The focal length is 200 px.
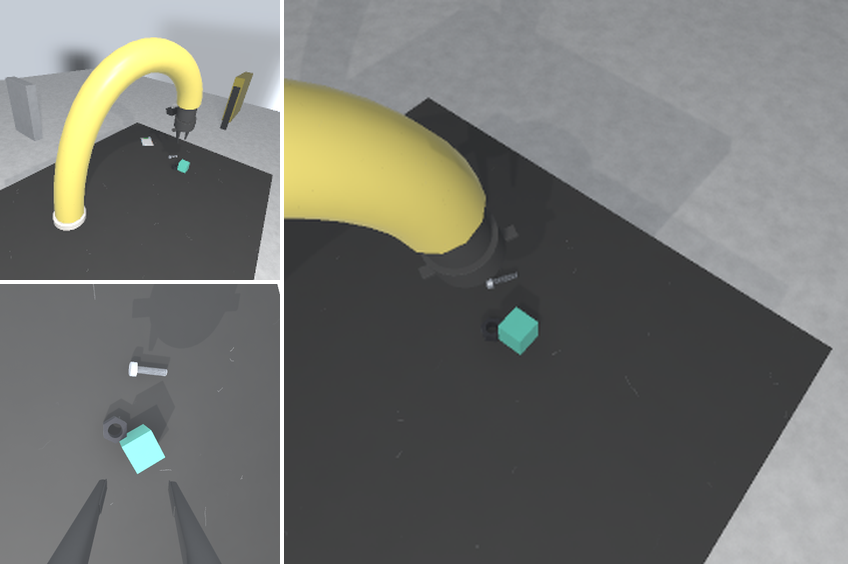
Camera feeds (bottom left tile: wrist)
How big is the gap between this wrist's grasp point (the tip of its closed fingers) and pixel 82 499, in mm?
162

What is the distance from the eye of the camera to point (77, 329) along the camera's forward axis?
20.2 cm

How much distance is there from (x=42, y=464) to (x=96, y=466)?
0.196ft

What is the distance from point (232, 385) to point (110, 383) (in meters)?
0.156

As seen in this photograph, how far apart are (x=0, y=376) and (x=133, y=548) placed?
26.2 centimetres

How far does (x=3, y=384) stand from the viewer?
0.196 meters

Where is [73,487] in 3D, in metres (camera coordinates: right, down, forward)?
(-0.079, 0.075, 0.232)

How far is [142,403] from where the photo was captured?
9.13 inches

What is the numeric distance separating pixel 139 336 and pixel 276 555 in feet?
1.338

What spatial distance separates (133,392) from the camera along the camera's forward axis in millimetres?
227

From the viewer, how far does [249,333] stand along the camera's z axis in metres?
0.246

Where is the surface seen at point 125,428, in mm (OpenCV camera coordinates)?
(-17, 5, 219)

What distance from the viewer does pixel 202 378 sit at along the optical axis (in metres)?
0.243

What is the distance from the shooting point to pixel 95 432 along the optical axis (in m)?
0.226

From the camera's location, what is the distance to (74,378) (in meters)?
0.210

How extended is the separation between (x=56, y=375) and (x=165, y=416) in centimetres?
13.1

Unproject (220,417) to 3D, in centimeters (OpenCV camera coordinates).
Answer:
(10.5, -0.8, 25.9)

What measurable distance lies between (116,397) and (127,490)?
0.119 meters

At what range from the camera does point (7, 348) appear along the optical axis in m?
0.192
